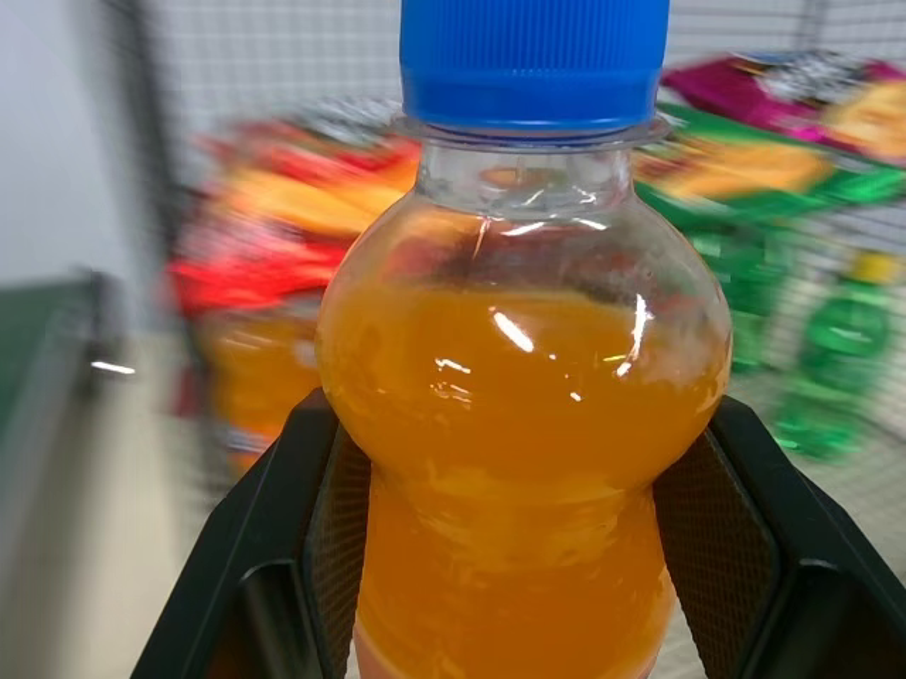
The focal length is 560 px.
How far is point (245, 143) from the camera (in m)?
0.241
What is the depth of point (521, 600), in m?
0.081
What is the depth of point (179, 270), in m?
0.190
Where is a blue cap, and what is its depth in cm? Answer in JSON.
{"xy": [534, 58], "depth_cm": 5.7}
